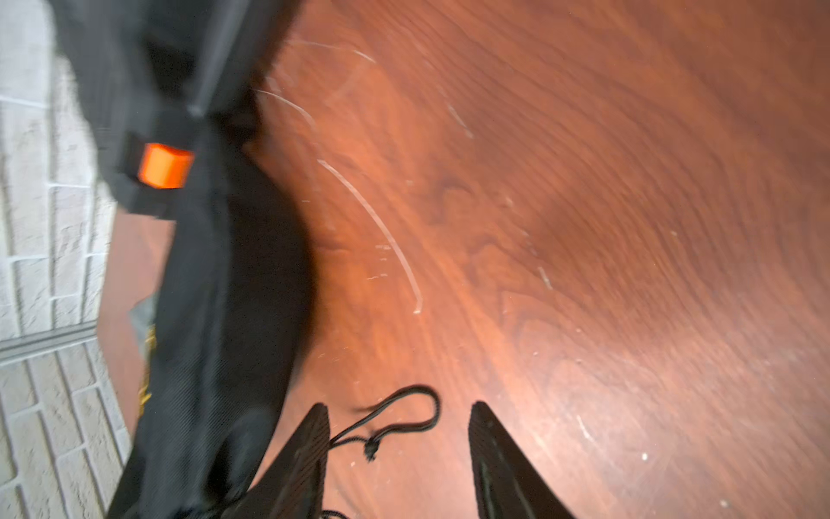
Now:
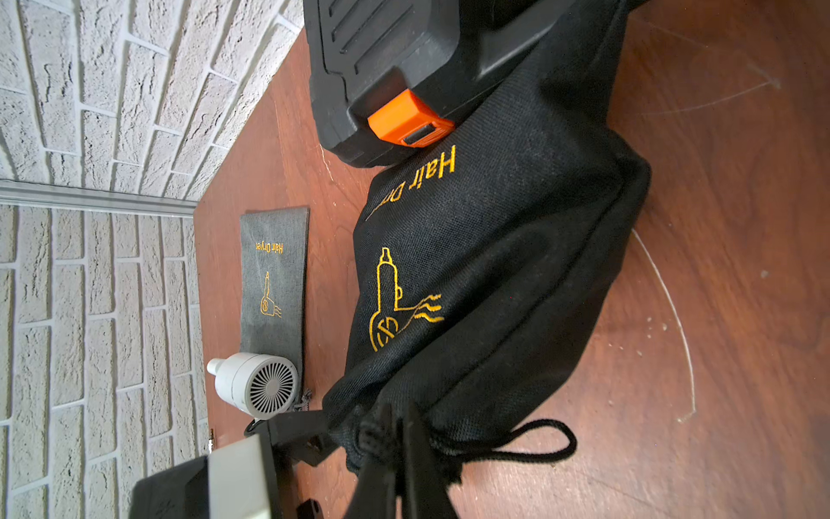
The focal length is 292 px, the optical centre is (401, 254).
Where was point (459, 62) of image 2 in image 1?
[175, 108]
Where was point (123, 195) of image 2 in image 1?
[4, 344]
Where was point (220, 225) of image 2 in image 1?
[119, 331]
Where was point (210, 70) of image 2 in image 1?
[53, 184]
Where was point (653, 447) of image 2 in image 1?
[421, 342]
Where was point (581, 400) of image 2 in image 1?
[377, 333]
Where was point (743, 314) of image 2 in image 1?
[419, 216]
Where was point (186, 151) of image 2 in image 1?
[62, 271]
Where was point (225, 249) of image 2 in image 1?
[130, 353]
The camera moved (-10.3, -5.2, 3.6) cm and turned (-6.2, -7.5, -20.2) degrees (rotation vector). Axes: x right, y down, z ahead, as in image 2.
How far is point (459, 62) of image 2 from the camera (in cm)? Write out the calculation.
Same point in image 1: (175, 108)
Lens distortion: small, but non-square pixels can throw off triangulation
Depth by eye ~ 14.3 cm
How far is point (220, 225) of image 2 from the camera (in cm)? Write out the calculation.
Same point in image 1: (119, 331)
Lens distortion: small
Corrected for the turn = (119, 331) rotated by (6.2, 7.5, 20.2) degrees = (183, 208)
Disparity in x = 183 - 220 = -37 px
Pixels from centre = 183 - 401 = -218 px
Depth = (focal length * move right - pixels from centre * move ahead) / disparity = (292 * (-10.3) - (-218) * 3.6) / (-37) = (-3007.6 - (-784.8)) / (-37) = -2222.8 / (-37) = 60.1 cm
